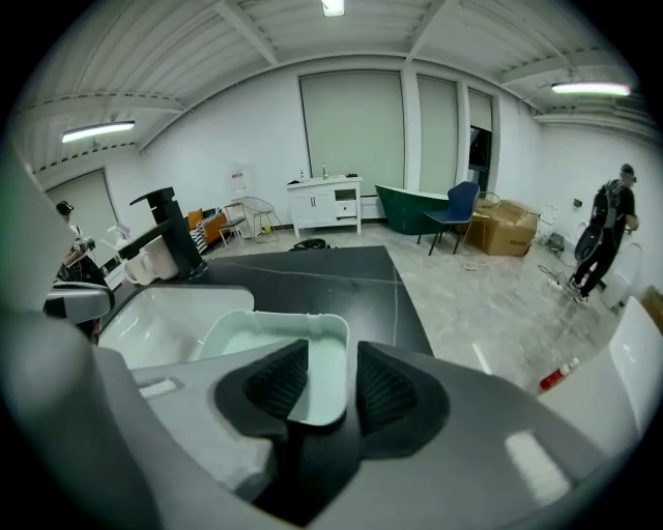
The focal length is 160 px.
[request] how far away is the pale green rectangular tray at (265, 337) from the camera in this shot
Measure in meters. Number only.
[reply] 0.13
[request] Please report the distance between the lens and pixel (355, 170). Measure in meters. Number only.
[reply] 2.35
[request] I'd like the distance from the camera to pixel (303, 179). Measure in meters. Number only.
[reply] 2.23
